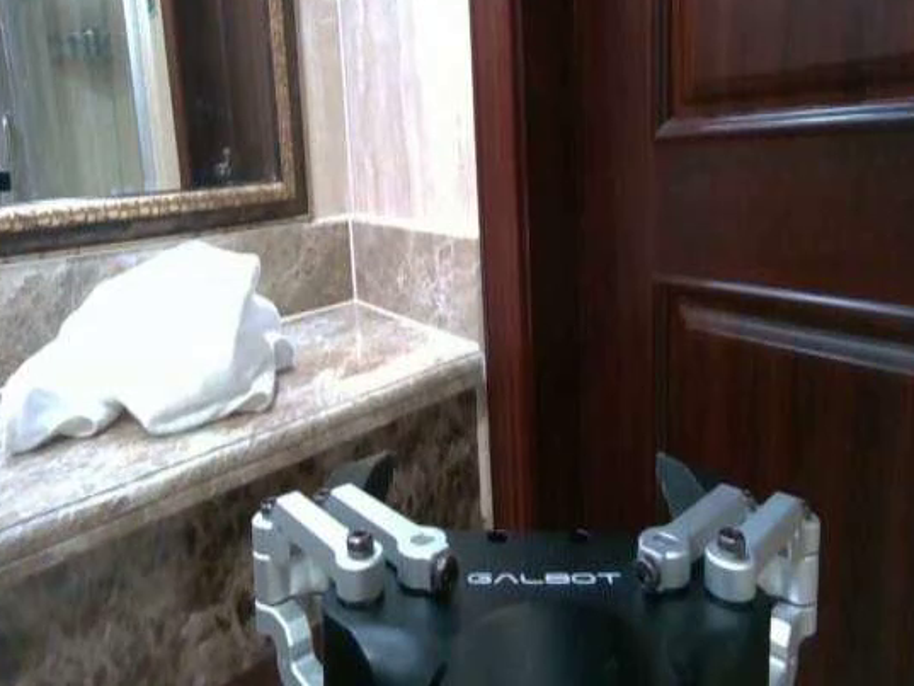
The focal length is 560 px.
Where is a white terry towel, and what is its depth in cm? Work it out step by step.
Pixel: (176, 344)
Edges: (116, 276), (157, 433)
Size in the image = √((157 − 116)² + (433 − 276)²) = 162 px
Real size ≈ 16.5 cm
Depth = focal length × real size / size in the image = 560 × 16.5 / 162 = 57.0 cm
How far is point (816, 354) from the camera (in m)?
0.54
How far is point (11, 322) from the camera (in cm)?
69.4
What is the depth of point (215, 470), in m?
0.53
